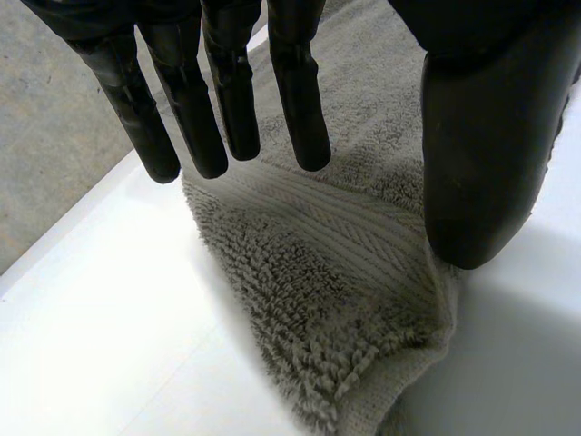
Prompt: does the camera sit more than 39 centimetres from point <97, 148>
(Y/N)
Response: Y

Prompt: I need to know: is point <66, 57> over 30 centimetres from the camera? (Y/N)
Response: Y

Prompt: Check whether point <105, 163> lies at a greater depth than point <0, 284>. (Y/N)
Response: Y

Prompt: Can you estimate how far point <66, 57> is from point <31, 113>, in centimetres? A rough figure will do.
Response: 10 centimetres

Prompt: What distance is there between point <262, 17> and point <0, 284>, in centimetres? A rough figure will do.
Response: 62 centimetres

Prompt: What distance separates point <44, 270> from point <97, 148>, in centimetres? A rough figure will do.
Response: 28 centimetres

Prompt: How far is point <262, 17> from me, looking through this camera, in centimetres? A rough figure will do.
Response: 67 centimetres

